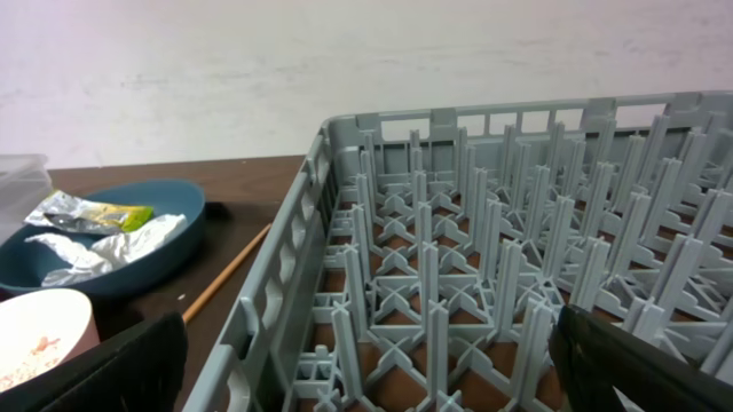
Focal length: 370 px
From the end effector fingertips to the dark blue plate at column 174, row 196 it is 44.1 cm.
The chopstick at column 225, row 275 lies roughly 31.0 cm from the fingertips.
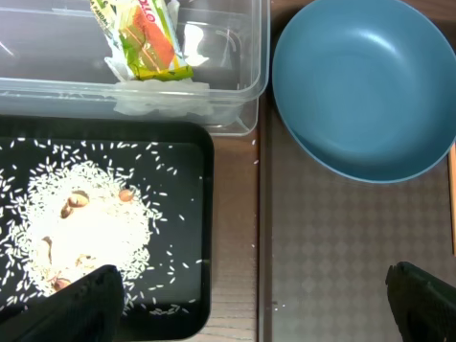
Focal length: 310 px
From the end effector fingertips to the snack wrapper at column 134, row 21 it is 24.1 cm.
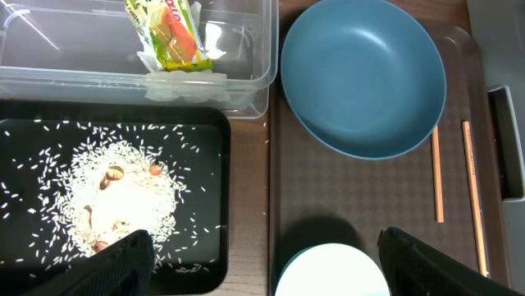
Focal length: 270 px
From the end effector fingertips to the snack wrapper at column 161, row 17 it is 24.2 cm.
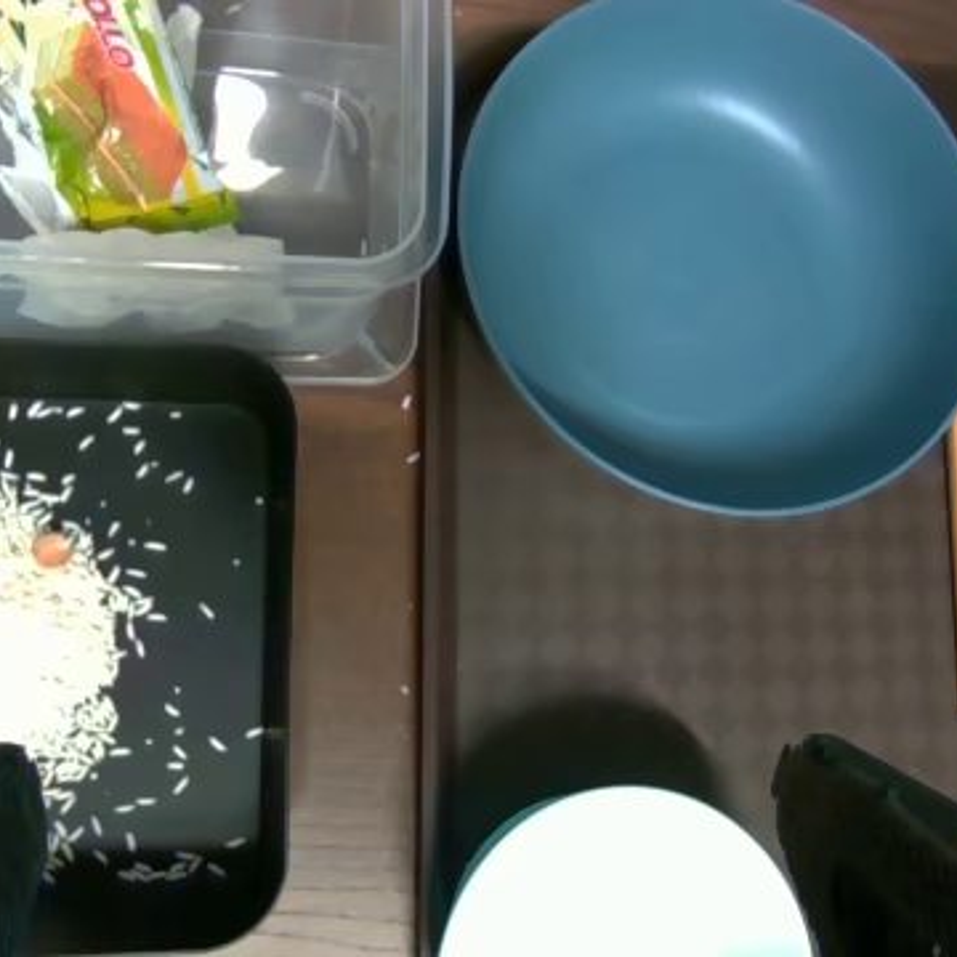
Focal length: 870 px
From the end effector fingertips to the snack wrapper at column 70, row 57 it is 24.2 cm.
